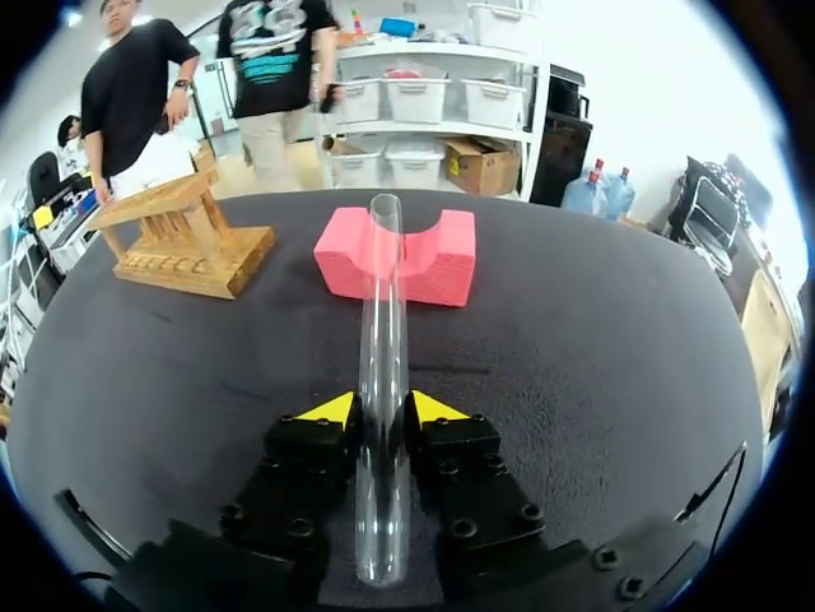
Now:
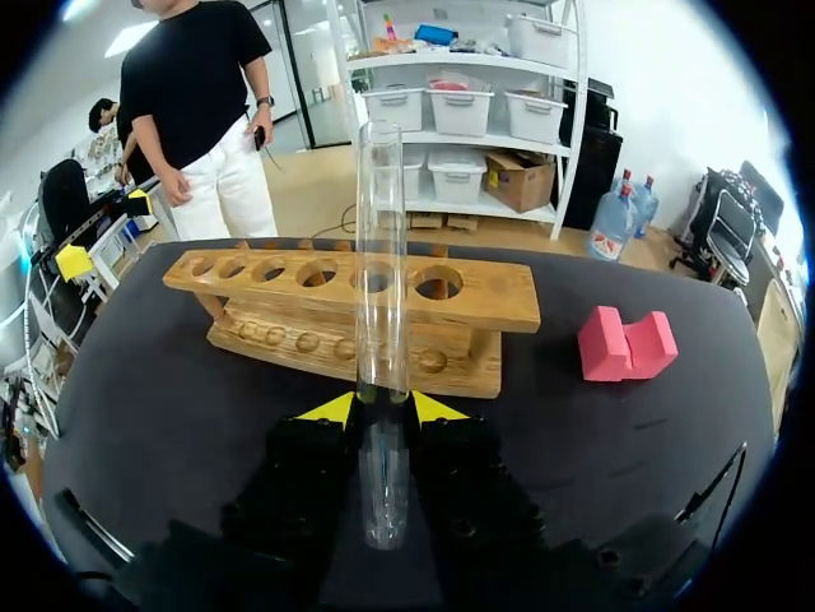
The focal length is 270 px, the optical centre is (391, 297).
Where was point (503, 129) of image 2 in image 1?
[460, 115]
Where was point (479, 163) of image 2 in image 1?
[437, 151]
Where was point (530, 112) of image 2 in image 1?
[487, 98]
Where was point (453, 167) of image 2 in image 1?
[411, 155]
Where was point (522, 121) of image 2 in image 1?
[479, 107]
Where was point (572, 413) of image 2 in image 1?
[301, 324]
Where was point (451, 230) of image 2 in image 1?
hidden
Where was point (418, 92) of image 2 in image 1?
[374, 82]
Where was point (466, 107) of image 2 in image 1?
[420, 94]
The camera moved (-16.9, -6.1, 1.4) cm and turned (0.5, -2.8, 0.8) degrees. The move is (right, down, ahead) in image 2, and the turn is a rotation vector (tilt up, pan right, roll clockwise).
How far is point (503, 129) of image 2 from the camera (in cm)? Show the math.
Same point in image 1: (460, 115)
Lens distortion: too large to triangulate
Depth by eye ≈ 111.1 cm
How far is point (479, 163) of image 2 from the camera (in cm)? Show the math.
Same point in image 1: (437, 151)
Lens distortion: too large to triangulate
Depth by eye ≈ 125.3 cm
